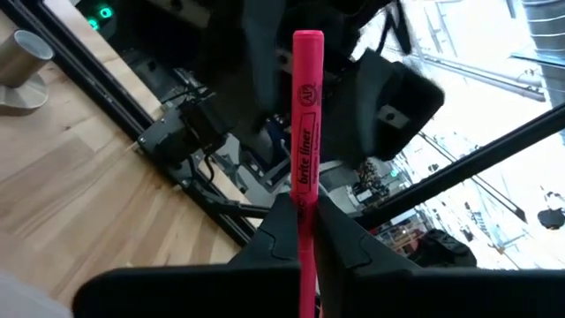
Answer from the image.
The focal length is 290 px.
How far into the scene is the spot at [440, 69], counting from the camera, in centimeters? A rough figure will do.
approximately 391 centimeters

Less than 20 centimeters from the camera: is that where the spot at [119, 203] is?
nope

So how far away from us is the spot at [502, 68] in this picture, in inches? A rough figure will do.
approximately 125 inches

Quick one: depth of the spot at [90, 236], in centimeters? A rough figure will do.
approximately 35 centimeters

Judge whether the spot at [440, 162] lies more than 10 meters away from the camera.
nope

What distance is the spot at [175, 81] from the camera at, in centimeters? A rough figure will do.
approximately 257 centimeters

